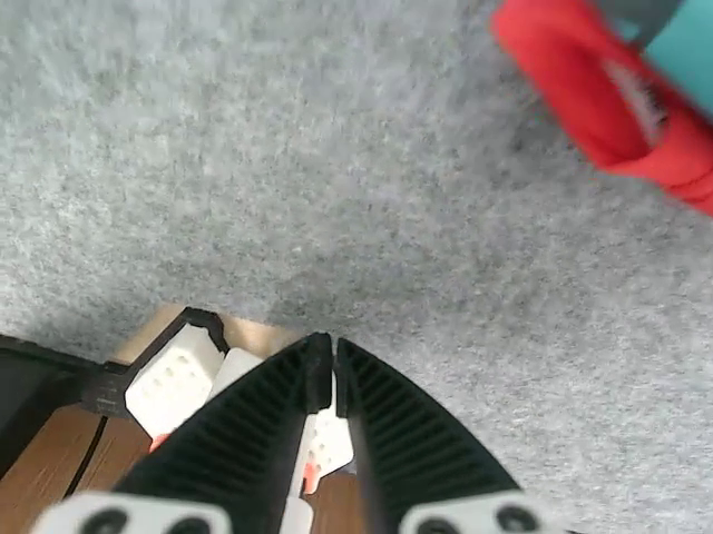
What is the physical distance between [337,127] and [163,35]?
6.0cm

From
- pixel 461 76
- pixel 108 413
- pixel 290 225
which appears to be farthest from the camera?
pixel 108 413

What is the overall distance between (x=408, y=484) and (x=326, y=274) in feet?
0.399

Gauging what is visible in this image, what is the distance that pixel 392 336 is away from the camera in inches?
8.37

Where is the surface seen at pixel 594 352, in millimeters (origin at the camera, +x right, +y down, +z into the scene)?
(97, 35, 203)

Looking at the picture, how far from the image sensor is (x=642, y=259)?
177mm

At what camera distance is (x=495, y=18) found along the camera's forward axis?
12.8cm

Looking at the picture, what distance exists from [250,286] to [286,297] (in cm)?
1.6

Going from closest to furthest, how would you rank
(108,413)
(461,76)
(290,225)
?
(461,76) → (290,225) → (108,413)

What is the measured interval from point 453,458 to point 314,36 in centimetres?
12.3

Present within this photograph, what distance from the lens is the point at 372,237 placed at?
187 millimetres

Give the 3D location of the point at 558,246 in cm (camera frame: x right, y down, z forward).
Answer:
(7.2, -0.6, 17.8)

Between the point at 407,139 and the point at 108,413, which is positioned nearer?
the point at 407,139

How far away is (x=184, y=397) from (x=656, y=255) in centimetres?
19.8

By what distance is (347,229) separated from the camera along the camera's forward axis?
187 mm

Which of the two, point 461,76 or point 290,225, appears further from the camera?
point 290,225

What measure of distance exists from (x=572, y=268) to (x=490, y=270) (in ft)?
0.092

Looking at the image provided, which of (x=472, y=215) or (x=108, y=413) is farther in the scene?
(x=108, y=413)

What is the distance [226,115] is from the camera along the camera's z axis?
0.168 m

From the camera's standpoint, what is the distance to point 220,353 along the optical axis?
0.230 meters

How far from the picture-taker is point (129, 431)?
277 mm

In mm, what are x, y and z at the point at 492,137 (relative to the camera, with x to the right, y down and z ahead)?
(44, -40, 160)

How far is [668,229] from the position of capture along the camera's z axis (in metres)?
0.170
